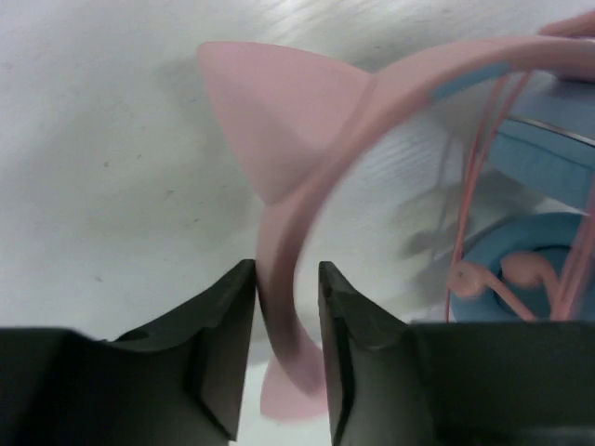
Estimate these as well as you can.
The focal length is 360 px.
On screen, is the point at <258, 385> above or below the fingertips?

below

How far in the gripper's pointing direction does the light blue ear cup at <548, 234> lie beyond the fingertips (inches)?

0.9 inches

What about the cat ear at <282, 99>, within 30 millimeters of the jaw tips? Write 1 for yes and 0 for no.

0

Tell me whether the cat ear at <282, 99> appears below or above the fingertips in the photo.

above

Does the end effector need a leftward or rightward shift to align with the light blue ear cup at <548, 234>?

right

